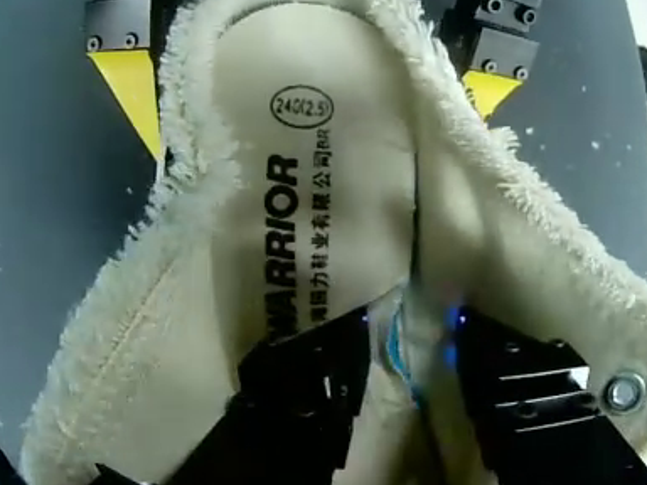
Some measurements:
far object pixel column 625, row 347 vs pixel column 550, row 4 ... pixel column 550, row 4
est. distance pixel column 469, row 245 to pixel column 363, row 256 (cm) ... 3.2
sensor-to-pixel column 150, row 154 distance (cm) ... 10.9
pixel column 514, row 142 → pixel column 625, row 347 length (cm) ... 8.9
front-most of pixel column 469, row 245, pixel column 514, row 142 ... pixel column 469, row 245
